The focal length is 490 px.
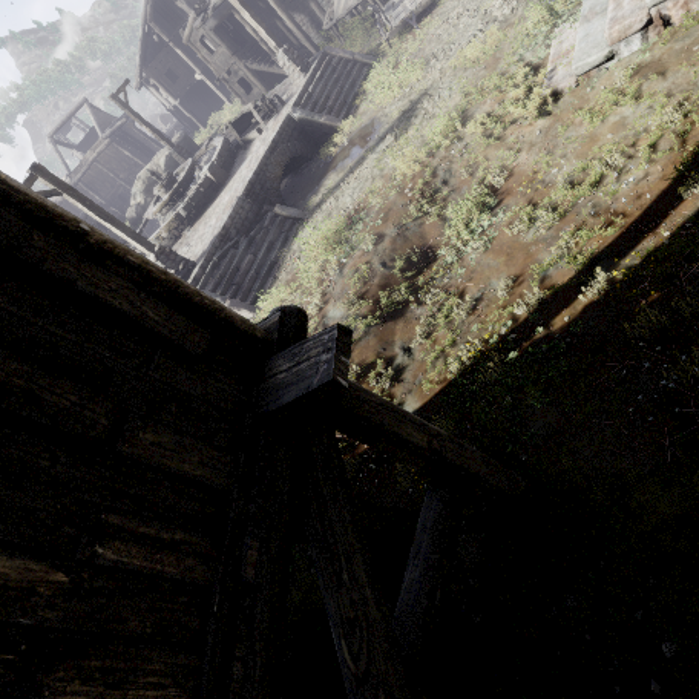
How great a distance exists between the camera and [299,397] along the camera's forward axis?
2.91 metres

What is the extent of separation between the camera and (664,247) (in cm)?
638

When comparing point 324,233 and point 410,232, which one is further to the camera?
point 324,233

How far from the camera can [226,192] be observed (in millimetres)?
17691

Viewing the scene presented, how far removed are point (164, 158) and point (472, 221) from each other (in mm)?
31258

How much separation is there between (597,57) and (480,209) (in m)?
3.43

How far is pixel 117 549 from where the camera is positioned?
7.06ft

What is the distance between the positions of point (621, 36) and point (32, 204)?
10.2 metres

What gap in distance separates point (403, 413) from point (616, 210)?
5.46m

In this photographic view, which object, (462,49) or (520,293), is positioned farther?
(462,49)

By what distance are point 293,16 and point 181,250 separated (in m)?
17.4

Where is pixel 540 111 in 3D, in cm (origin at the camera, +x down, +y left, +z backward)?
(-509, -405, -1012)

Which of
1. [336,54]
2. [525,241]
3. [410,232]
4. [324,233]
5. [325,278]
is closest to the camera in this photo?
[525,241]

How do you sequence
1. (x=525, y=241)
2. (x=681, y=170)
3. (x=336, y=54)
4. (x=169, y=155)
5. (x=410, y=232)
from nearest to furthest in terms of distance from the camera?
(x=681, y=170), (x=525, y=241), (x=410, y=232), (x=336, y=54), (x=169, y=155)

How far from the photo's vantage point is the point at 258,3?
26.4 meters

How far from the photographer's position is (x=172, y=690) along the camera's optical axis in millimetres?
2060

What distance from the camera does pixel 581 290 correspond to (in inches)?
278

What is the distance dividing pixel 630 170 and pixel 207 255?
11322 mm

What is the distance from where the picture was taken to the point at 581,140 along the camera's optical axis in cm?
880

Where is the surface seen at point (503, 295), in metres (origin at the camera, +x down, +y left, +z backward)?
(-0.96, -2.62, -8.25)

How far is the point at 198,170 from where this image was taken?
69.0ft

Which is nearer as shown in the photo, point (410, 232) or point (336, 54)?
point (410, 232)

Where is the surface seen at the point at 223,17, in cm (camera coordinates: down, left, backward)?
(-1766, 668, -2535)
